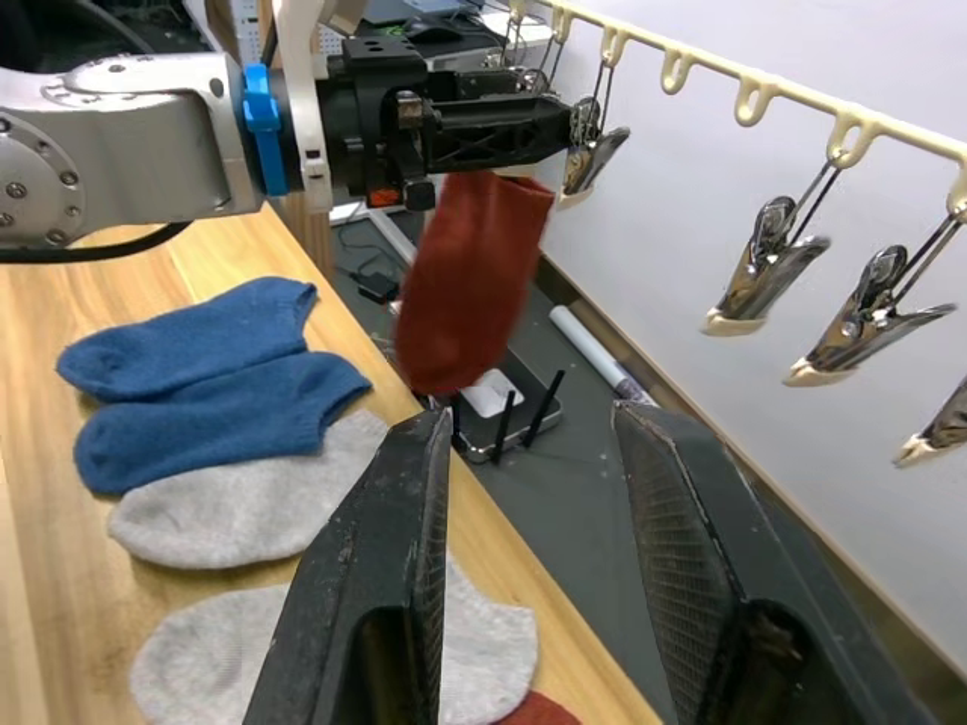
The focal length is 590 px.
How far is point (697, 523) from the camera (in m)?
0.068
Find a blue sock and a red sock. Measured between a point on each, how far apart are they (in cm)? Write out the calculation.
Blue sock: pixel (250, 325), depth ~ 45.4 cm
Red sock: pixel (464, 287), depth ~ 36.2 cm
Offset across the image ~ 17.0 cm
Depth offset = 45.4 - 36.2 = 9.2 cm
Straight-line distance = sqrt(offset across the image**2 + depth offset**2) = sqrt(17.0**2 + 9.2**2) = 19.3 cm
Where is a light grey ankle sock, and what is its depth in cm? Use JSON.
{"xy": [219, 517], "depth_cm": 33.3}
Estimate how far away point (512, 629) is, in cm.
31.4
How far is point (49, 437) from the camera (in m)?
0.374
